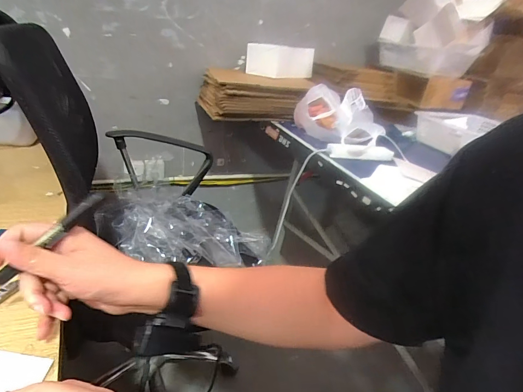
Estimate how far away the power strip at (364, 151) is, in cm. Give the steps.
Endpoints: (326, 150), (394, 154)
Actual size ~ 19.8 cm
Size in the image = sqrt((394 - 326)**2 + (154 - 150)**2) = 68 px
Focal length ~ 330 px
Depth = focal length * actual size / size in the image = 330 * 19.8 / 68 = 96.1 cm
